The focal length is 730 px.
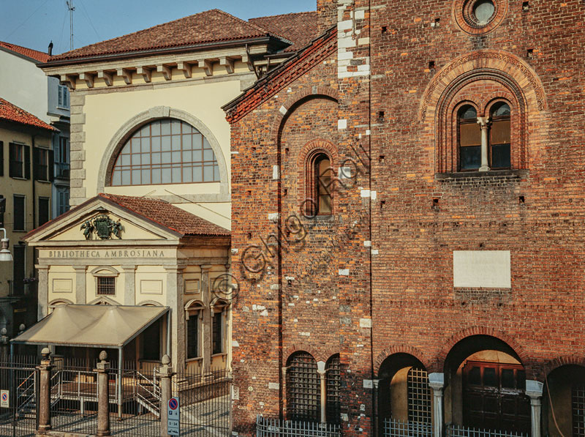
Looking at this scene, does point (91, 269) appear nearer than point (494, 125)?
No

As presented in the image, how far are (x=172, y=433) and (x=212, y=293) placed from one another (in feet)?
21.3

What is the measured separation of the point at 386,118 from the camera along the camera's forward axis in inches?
655

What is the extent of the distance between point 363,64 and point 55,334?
1148cm

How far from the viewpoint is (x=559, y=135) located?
49.4 ft

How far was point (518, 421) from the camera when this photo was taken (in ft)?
52.2

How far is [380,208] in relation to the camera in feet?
54.5

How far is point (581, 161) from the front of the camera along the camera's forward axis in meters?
14.8

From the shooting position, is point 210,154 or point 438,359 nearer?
point 438,359

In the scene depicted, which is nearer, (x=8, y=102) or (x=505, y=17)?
(x=505, y=17)

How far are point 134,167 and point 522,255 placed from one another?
14165 millimetres

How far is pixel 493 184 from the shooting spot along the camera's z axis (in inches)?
614

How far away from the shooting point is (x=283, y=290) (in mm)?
17828

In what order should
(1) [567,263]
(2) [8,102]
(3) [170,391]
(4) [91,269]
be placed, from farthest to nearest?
(2) [8,102], (4) [91,269], (3) [170,391], (1) [567,263]

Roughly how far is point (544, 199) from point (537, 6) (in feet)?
13.3

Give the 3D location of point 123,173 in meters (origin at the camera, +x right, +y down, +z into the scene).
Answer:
(-5.81, -1.55, 24.97)

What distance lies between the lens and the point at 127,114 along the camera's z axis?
24.5m

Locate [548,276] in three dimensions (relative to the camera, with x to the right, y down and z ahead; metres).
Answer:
(5.28, 1.19, 15.05)

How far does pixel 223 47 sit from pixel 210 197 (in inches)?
184

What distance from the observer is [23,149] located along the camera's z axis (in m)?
31.1

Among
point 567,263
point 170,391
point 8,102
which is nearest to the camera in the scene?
point 567,263

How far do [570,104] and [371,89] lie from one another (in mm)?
4338

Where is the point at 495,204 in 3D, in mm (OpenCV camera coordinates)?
(4335, -297, 15555)
